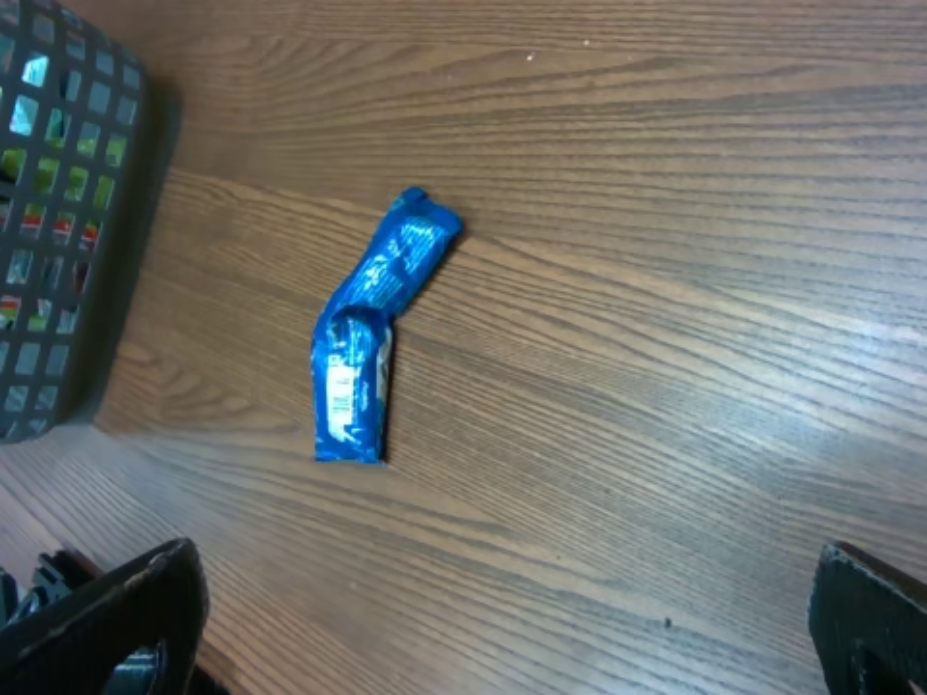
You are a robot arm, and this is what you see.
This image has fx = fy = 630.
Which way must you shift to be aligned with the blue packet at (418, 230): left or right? left
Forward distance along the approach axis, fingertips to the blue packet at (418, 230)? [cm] 31.1 cm
